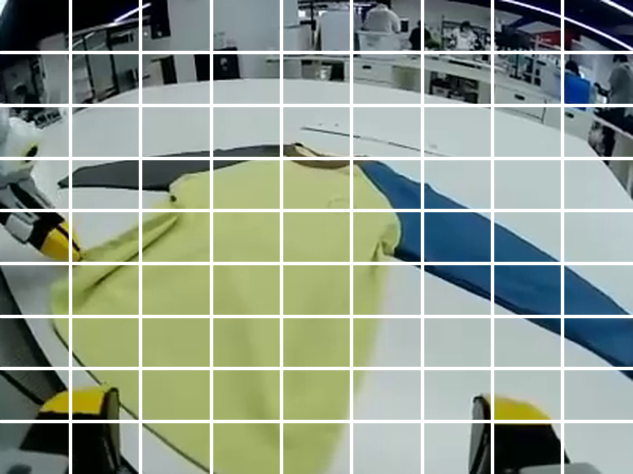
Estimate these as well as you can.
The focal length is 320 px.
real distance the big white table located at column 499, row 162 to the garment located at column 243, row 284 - 49 centimetres.
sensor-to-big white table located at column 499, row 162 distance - 50 centimetres.
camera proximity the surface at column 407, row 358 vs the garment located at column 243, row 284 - The surface at column 407, row 358.
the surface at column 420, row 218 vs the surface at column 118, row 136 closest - The surface at column 420, row 218.
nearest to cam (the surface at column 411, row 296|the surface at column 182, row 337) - The surface at column 182, row 337.
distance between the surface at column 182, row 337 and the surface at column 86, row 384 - 9 centimetres.
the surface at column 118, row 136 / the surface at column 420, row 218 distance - 76 centimetres.
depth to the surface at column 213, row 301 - 24 centimetres.
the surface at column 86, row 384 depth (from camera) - 17 centimetres.
